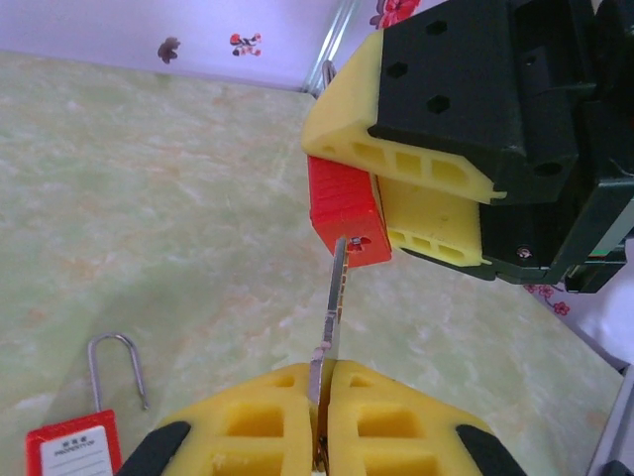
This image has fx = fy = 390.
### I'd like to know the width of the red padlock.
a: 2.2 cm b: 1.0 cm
a: 2.2 cm

